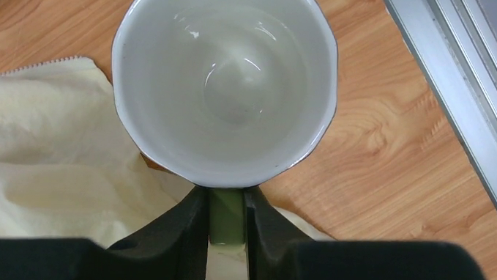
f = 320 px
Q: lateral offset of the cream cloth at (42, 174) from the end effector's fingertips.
Left by 91 mm

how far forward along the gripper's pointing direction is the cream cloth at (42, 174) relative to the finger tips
6 mm

